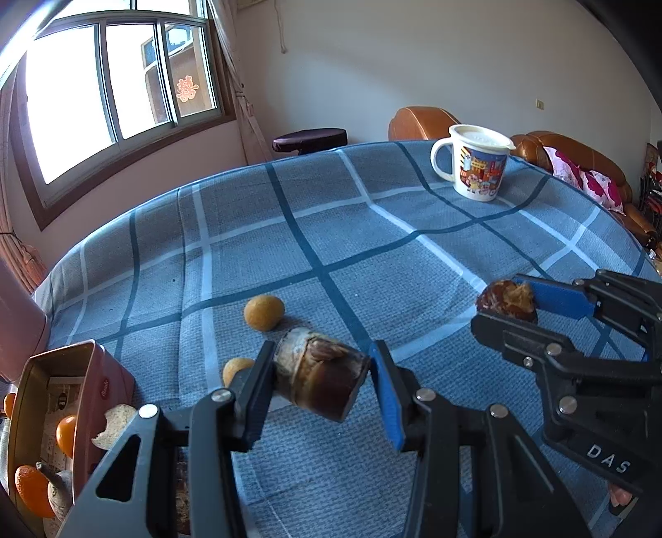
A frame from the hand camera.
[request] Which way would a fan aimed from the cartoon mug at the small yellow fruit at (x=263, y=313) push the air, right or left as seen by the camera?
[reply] left
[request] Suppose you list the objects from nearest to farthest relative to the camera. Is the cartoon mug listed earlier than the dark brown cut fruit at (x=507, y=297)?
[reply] no
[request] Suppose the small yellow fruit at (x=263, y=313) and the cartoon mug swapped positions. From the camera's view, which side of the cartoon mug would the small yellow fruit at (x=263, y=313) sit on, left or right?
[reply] right
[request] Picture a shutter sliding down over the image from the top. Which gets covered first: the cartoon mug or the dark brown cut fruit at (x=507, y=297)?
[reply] the cartoon mug
